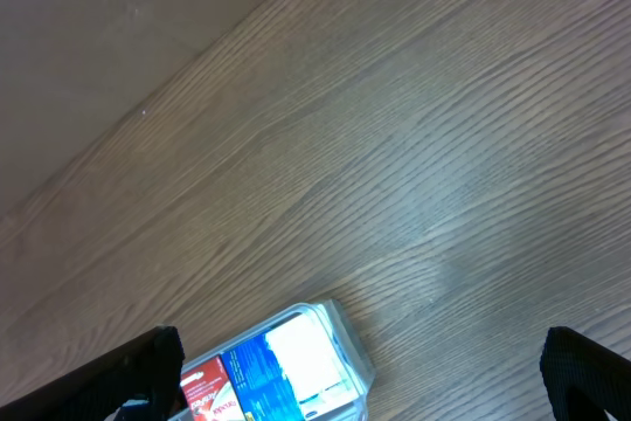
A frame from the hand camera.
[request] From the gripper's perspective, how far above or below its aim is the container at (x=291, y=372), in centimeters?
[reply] Target offset 27.9 cm down.
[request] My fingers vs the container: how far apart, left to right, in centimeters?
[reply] It's 7.6 cm left.
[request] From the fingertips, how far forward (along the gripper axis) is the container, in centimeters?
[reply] 24.4 cm or so.
